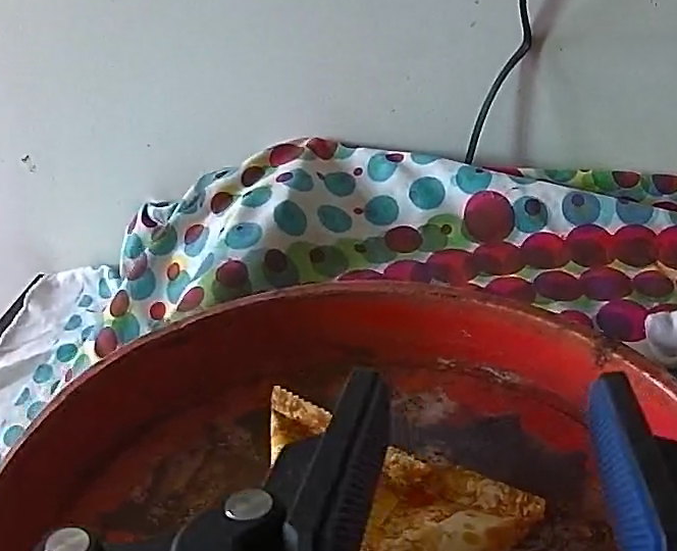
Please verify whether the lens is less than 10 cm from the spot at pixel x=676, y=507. Yes
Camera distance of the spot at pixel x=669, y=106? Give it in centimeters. The camera sees the spot at pixel x=669, y=106 at a depth of 38 cm.
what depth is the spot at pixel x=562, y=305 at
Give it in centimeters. The depth of the spot at pixel x=562, y=305 is 35 cm.
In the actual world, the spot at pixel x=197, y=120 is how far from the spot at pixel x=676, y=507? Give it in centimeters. distance from the spot at pixel x=197, y=120 to the spot at pixel x=676, y=507 is roughly 50 cm
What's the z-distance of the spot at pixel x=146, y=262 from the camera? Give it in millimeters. The distance between the lens and the spot at pixel x=146, y=262 is 449 mm.
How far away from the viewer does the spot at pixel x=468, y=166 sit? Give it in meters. Seen from the camera, the spot at pixel x=468, y=166 lies at a depth of 0.42 m.
